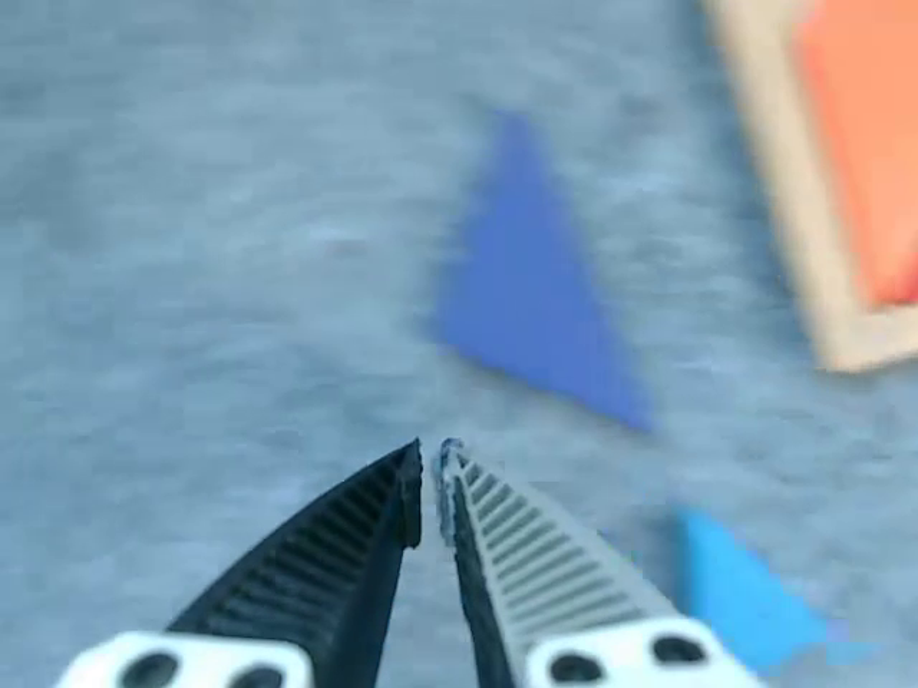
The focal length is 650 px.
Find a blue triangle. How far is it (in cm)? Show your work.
Position in the image: (521, 311)
Edge pixels: (437, 330), (583, 269)
Span in the image = sqrt((583 - 437)**2 + (330 - 269)**2) = 158 px
True span ~ 3.3 cm
Distance from the camera = focal length * true span / span in the image = 650 * 3.3 / 158 = 13.6 cm
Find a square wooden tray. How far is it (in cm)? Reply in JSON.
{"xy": [855, 337], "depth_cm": 12.1}
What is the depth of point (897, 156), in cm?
11.2
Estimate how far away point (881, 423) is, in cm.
13.0
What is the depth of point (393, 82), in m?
0.126
